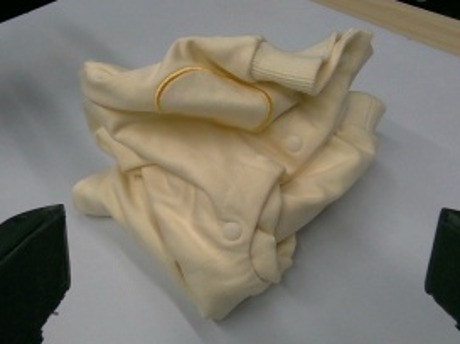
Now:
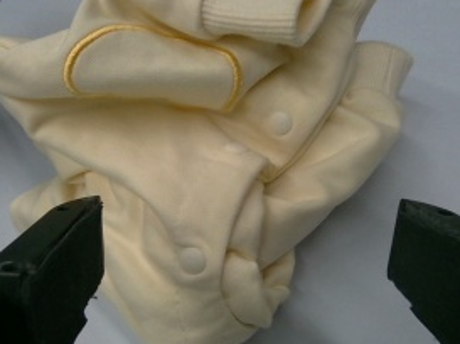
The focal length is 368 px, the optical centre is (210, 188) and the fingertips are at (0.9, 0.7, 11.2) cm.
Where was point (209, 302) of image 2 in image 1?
[240, 261]
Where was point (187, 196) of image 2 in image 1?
[232, 187]
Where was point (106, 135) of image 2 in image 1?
[171, 140]
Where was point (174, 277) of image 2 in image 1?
[217, 242]
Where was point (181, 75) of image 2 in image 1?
[233, 104]
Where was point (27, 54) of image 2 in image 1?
[128, 80]
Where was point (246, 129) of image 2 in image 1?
[267, 145]
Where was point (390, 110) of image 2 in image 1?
[368, 141]
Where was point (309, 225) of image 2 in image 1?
[308, 216]
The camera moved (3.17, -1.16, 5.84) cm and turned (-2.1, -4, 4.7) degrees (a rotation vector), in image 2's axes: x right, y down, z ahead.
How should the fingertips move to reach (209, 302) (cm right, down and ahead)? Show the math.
Same point in image 1: (240, 261)
Lens distortion: small
Without the rotation = (240, 261) rotated by (2.1, 4, -4.7) degrees = (271, 244)
Disparity in x = 271 − 209 = 62 px
Pixels from centre = 271 − 210 = 61 px
Depth = (focal length × move right − pixels from centre × move ahead) ÷ disparity = (368 × 3.17 − 61 × 5.84) ÷ 62 = (1166.56 − 356.24) ÷ 62 = 810.32 ÷ 62 = 13.1 cm
Right of the camera = (x − centre x) × depth ÷ focal length = (209 − 210) × 13.1 ÷ 368 = 0.0 cm
Down from the camera = (y − centre y) × depth ÷ focal length = (302 − 188) × 13.1 ÷ 368 = 4.1 cm
From the fingertips = (right, down, depth) − fingertips = (0.0, 4.1, 13.1) − (0.9, 0.7, 11.2) = (-0.9, 3.4, 1.9) cm
Between the fingers? no
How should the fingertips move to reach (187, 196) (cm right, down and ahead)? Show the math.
Same point in image 1: (232, 187)
Lens distortion: small
Without the rotation = (232, 187) rotated by (2.1, 4, -4.7) degrees = (257, 171)
Disparity in x = 257 − 187 = 70 px
Pixels from centre = 257 − 210 = 47 px
Depth = (focal length × move right − pixels from centre × move ahead) ÷ disparity = (368 × 3.17 − 47 × 5.84) ÷ 70 = (1166.56 − 274.48) ÷ 70 = 892.08 ÷ 70 = 12.7 cm
Right of the camera = (x − centre x) × depth ÷ focal length = (187 − 210) × 12.7 ÷ 368 = -0.8 cm
Down from the camera = (y − centre y) × depth ÷ focal length = (196 − 188) × 12.7 ÷ 368 = 0.3 cm
From the fingertips = (right, down, depth) − fingertips = (-0.8, 0.3, 12.7) − (0.9, 0.7, 11.2) = (-1.7, -0.4, 1.5) cm
Between the fingers? no
